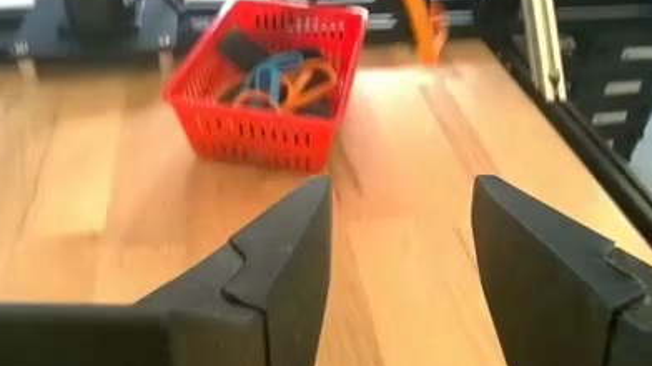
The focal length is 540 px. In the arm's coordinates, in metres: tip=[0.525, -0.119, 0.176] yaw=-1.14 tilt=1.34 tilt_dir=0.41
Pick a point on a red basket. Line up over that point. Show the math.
Red basket: at (261, 85)
Where the gripper would land: below the picture
Gap right in the picture: about -0.065 m
Gap up in the picture: about 0.254 m
Picture right, in the arm's axes = (cos(yaw), sin(yaw)) = (cos(-1.14), sin(-1.14)) = (0.418, -0.909)
Picture up, in the arm's axes = (-sin(yaw), cos(yaw)) = (0.909, 0.418)
Move = gap right * picture right + gap up * picture up = -0.065 * (0.418, -0.909) + 0.254 * (0.909, 0.418) = (0.204, 0.165) m
New position = tip + move = (0.525, -0.119) + (0.204, 0.165) = (0.729, 0.046) m
Length of the move = sqrt(0.204^2 + 0.165^2) = 0.262 m
Lined up already (within 0.02 m)? 0.262 >= 0.02, so no
